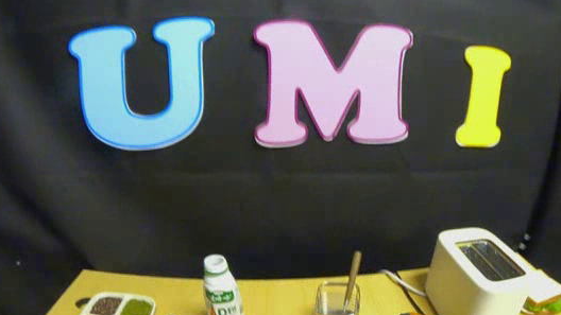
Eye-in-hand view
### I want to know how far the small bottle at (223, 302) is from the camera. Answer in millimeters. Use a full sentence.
From the look of it, the small bottle at (223, 302) is 515mm from the camera.

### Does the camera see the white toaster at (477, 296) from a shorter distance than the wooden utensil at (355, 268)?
yes

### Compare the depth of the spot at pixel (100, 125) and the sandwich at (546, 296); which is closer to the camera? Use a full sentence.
The spot at pixel (100, 125) and the sandwich at (546, 296) differ in depth, and the closer of them is the sandwich at (546, 296).

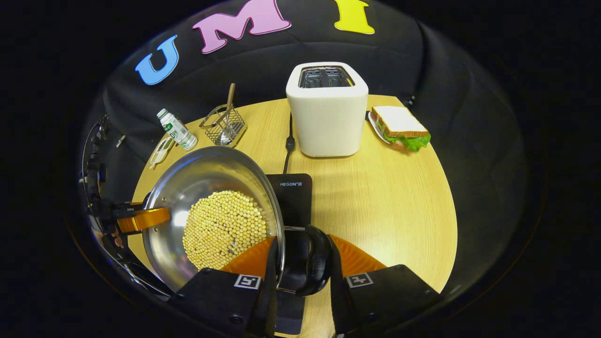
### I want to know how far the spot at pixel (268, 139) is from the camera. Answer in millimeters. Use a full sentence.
From the look of it, the spot at pixel (268, 139) is 378mm from the camera.

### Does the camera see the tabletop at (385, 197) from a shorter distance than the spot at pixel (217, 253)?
no

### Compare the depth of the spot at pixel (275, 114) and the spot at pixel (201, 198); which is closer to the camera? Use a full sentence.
The spot at pixel (275, 114) and the spot at pixel (201, 198) differ in depth, and the closer of them is the spot at pixel (201, 198).

